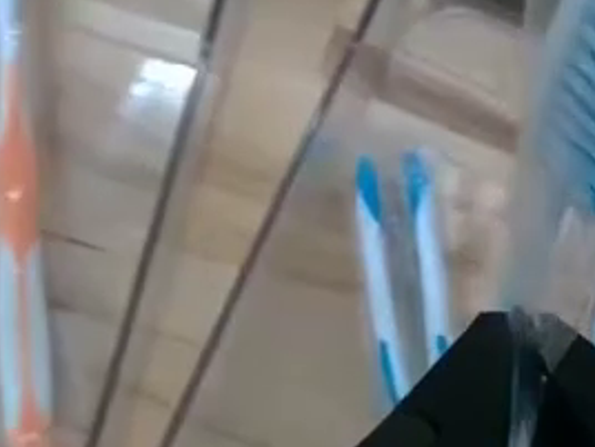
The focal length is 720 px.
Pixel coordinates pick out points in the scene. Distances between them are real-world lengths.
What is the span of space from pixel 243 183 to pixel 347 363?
7.0cm

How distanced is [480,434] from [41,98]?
0.699 feet

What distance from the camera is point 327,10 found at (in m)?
0.25

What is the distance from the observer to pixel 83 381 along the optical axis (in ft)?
0.81

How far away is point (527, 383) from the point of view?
9.2 centimetres

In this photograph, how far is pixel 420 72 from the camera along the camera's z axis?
0.25 m

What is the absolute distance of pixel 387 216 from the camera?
0.25 metres

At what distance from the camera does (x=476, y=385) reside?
0.08 metres

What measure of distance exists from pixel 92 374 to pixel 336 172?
101mm

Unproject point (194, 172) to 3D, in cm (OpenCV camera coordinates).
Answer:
(-3.3, -1.7, 25.0)

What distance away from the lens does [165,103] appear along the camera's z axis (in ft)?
0.82

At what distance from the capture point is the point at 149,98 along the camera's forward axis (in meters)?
0.25

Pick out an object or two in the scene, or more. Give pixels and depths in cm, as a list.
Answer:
- orange brushes (12,170): 24.7 cm

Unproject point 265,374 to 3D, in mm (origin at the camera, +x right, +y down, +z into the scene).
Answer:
(-10, 51, 250)

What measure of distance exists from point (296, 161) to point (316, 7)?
0.05m
